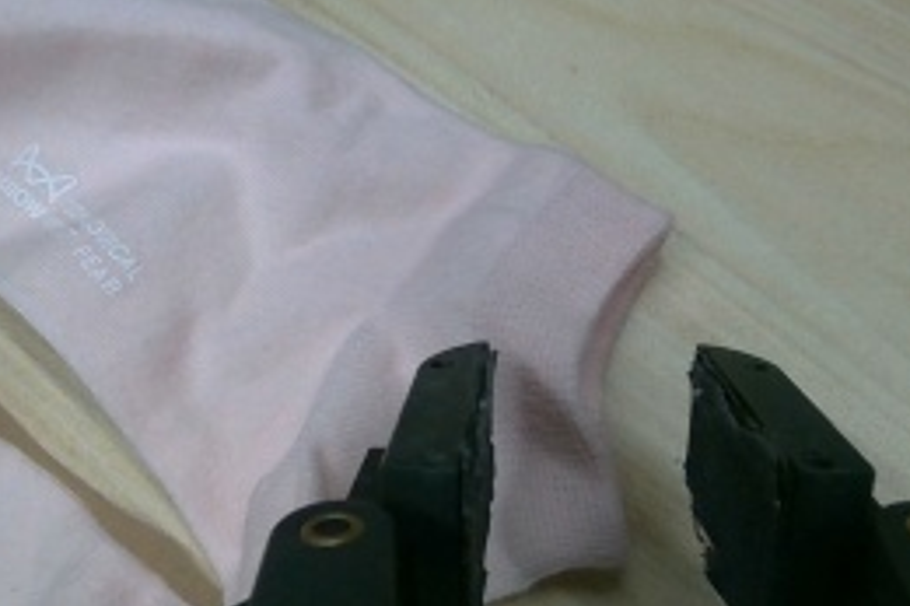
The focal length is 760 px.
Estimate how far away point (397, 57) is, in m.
0.148
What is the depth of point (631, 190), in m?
0.139
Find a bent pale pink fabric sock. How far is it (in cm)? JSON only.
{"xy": [246, 225], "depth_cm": 13.8}
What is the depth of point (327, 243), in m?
0.137
